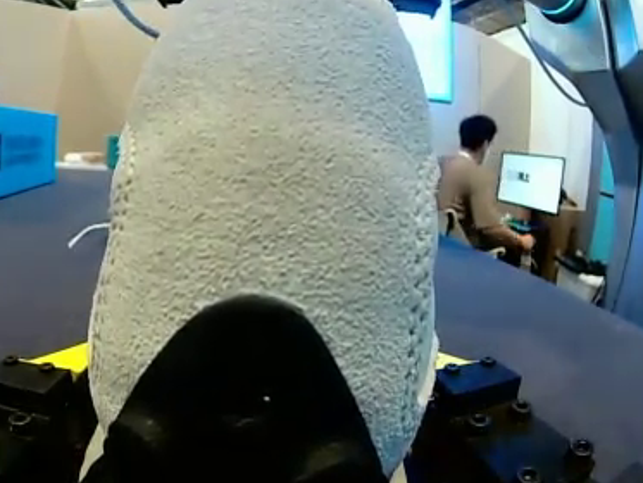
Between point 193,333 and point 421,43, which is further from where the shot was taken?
Point 421,43
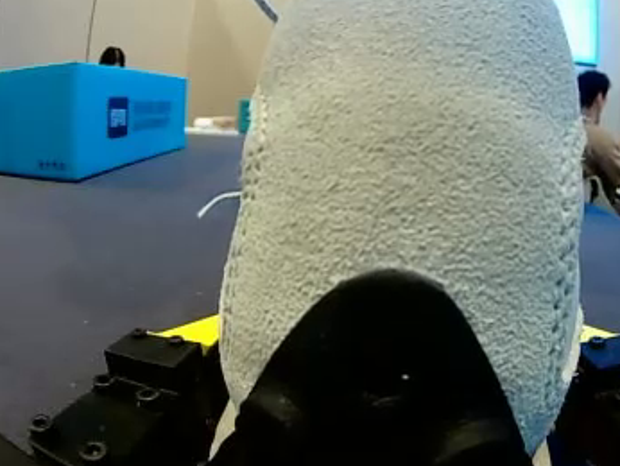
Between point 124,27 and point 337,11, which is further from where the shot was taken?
Point 124,27
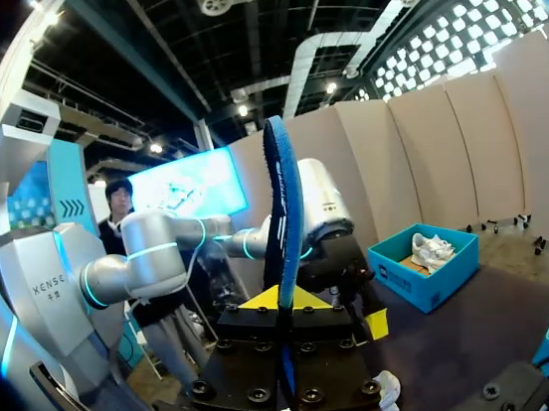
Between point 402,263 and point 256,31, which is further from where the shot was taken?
Point 256,31
